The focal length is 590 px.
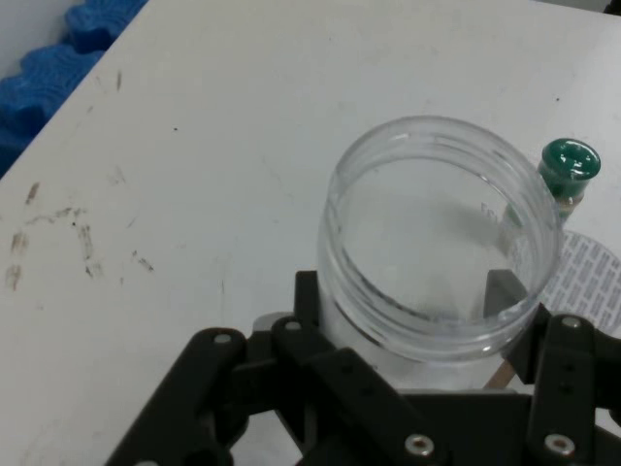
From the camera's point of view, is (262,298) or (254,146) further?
(254,146)

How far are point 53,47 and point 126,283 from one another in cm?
38.3

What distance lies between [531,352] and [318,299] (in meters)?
0.06

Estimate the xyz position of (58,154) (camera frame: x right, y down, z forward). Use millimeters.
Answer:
(-216, -67, 507)

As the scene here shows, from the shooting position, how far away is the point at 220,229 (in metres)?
0.46

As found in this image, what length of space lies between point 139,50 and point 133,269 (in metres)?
0.27

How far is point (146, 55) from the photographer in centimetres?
59.8

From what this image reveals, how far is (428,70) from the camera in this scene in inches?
23.56

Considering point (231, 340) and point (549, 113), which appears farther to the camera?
point (549, 113)

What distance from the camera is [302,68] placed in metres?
0.59

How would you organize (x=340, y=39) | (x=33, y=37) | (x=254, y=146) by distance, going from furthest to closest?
(x=33, y=37), (x=340, y=39), (x=254, y=146)

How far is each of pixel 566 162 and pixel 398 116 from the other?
0.20 m

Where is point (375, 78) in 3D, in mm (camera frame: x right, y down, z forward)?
(63, -154, 588)

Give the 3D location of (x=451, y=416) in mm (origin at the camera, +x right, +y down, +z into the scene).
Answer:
(27, 35, 113)

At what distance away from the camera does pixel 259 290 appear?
0.43 metres

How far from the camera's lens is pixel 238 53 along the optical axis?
0.61 meters

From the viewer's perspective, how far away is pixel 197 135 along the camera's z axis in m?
0.53

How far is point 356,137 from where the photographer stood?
533 millimetres

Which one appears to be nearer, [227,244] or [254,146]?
[227,244]

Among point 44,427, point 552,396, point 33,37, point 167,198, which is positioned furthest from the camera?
point 33,37

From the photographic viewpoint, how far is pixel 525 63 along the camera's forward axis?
24.04 inches

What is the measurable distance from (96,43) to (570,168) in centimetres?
56.5

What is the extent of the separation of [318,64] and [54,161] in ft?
0.88
